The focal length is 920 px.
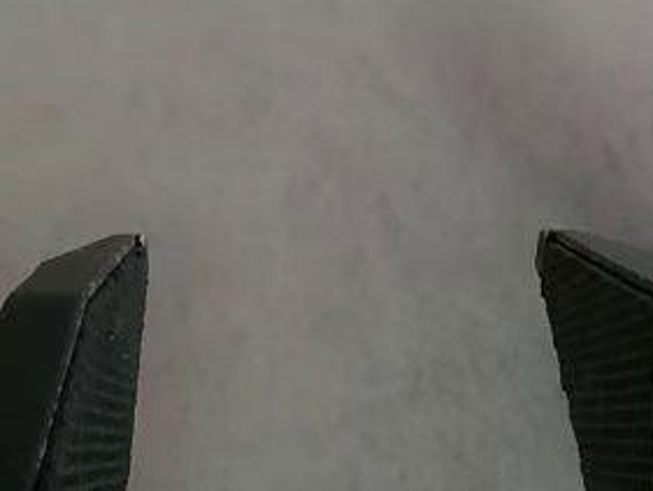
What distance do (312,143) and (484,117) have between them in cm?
6.3

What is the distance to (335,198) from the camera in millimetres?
171

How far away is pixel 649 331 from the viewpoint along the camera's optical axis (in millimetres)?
80

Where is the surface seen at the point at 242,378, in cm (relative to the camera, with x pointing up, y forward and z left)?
(-2.0, 13.8, 1.2)

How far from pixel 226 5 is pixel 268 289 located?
59 mm

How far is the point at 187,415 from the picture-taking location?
127mm

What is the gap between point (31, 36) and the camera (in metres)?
0.137

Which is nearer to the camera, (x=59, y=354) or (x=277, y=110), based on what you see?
(x=59, y=354)

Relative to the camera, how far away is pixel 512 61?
0.797ft

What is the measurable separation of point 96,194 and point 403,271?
6.6 cm

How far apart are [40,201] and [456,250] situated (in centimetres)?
9.3

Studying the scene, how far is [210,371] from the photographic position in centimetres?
13.4

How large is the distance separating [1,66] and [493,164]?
0.394 ft

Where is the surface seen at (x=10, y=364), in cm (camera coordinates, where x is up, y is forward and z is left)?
(-1.0, 7.5, 2.6)

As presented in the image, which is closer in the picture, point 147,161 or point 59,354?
point 59,354

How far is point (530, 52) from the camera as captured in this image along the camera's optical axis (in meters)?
0.252

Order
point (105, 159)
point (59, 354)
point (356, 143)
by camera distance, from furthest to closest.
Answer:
point (356, 143)
point (105, 159)
point (59, 354)

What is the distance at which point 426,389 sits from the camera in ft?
0.544

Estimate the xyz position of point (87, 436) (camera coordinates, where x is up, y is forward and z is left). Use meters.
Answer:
(-0.016, 0.076, 0.020)

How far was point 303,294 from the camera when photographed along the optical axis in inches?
6.08

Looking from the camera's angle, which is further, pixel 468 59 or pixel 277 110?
pixel 468 59

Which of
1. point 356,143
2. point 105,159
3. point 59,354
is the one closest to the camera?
point 59,354

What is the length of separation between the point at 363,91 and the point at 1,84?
84 millimetres
